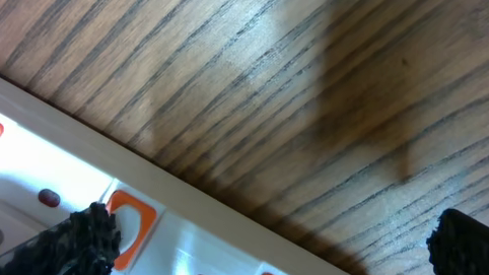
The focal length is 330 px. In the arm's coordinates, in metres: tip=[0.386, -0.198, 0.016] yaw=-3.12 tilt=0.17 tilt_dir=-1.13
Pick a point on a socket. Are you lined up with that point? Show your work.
Socket: at (18, 156)
Going straight down, the gripper lands at: (283, 184)
Gap right in the image: about -0.081 m
Gap up in the image: about 0.016 m
Image right, in the arm's axes = (cos(yaw), sin(yaw)) = (cos(-3.12), sin(-3.12)) = (-1.000, -0.022)
Image up, in the arm's axes = (-sin(yaw), cos(yaw)) = (0.022, -1.000)
Move = gap right * image right + gap up * image up = -0.081 * (-1.000, -0.022) + 0.016 * (0.022, -1.000) = (0.081, -0.014) m
New position = tip + move = (0.386, -0.198) + (0.081, -0.014) = (0.467, -0.212) m
Length of the move = sqrt(0.081^2 + (-0.014)^2) = 0.082 m
Lined up (within 0.02 m)? 0.082 >= 0.02, so no
